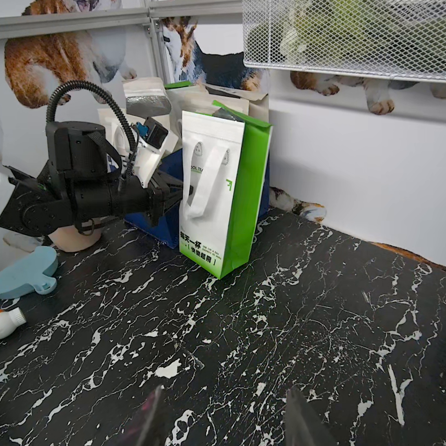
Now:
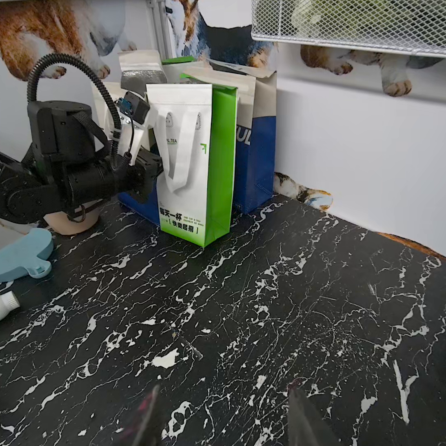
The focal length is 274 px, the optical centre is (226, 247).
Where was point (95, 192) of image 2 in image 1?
[106, 209]
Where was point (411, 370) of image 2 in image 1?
[405, 373]
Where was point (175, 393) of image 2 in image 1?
[178, 402]
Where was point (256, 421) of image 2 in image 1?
[257, 427]
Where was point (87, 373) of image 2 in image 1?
[92, 385]
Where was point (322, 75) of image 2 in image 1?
[311, 96]
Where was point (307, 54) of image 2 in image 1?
[296, 77]
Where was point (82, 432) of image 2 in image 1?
[88, 442]
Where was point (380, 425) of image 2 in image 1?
[377, 427]
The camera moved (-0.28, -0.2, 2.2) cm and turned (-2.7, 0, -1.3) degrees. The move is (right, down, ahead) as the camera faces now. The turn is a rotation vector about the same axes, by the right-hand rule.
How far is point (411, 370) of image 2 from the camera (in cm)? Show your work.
In image 1: (405, 373)
Lens distortion: small, but non-square pixels can throw off triangulation
Depth ≈ 39.0 cm
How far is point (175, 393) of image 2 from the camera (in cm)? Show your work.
In image 1: (178, 402)
Lens distortion: small, but non-square pixels can throw off triangulation
Depth ≈ 38.3 cm
